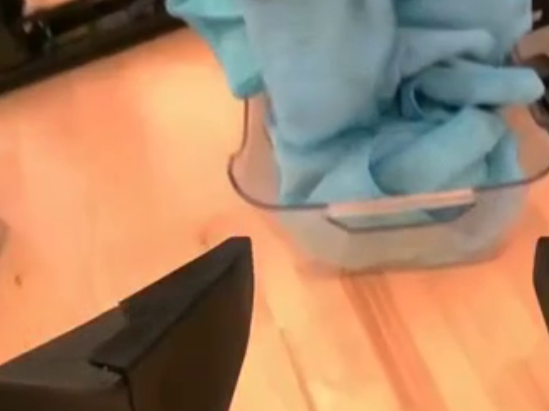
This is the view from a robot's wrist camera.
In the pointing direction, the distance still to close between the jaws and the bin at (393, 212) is 15.9 cm.
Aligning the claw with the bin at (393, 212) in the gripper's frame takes 1.2 cm to the right and 5.7 cm down.
